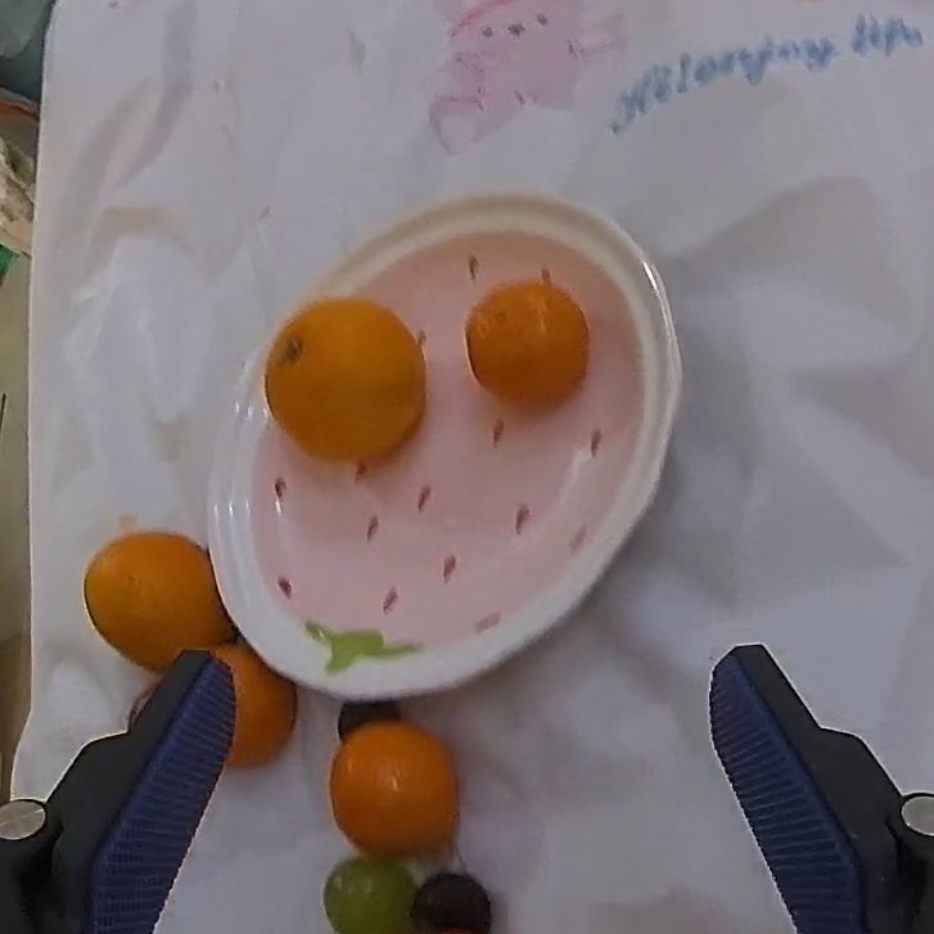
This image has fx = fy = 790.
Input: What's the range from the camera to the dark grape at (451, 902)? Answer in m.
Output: 0.203 m
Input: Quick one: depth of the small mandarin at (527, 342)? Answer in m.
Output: 0.259 m
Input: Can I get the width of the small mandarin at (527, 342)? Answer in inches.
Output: 1.7 in
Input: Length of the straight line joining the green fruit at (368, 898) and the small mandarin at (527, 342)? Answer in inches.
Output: 7.2 in
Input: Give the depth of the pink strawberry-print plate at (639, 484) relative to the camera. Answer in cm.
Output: 22.0 cm
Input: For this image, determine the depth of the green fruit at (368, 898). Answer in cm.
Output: 21.0 cm
